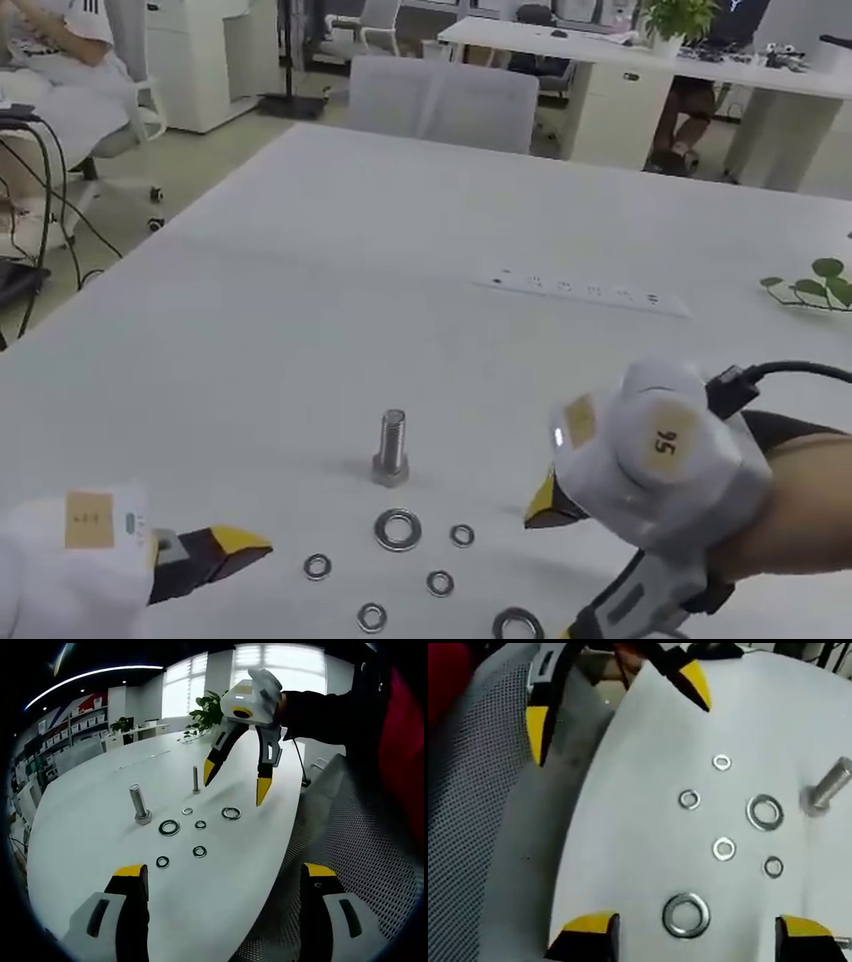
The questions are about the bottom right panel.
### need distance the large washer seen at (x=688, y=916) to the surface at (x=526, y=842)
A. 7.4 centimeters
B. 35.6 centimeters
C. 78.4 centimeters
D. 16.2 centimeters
D. 16.2 centimeters

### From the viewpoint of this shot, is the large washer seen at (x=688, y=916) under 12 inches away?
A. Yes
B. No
A. Yes

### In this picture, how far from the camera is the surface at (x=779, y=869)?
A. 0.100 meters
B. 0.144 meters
B. 0.144 meters

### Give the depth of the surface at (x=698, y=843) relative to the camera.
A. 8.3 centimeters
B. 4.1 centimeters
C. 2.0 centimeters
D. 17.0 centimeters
D. 17.0 centimeters

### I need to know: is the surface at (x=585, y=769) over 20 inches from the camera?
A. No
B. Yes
A. No

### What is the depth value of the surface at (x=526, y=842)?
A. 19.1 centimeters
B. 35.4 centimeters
A. 19.1 centimeters

